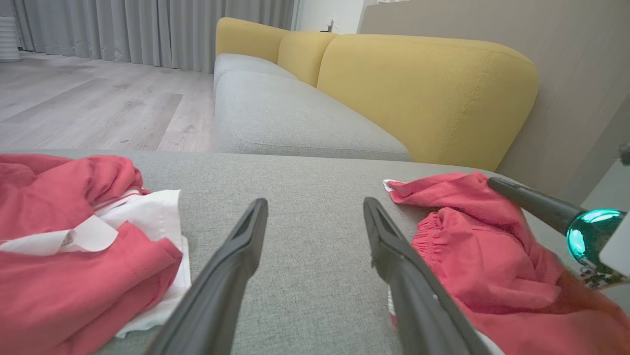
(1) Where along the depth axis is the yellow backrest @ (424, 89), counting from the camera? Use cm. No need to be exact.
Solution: 77 cm.
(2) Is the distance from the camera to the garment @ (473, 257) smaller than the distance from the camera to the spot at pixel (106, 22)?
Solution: Yes.
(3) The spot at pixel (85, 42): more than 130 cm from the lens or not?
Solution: Yes.
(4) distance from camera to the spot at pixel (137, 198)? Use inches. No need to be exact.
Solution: 8 in.
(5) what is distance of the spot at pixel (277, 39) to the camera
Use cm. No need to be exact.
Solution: 239 cm.
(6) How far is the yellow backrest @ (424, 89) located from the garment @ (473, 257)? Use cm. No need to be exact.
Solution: 72 cm.
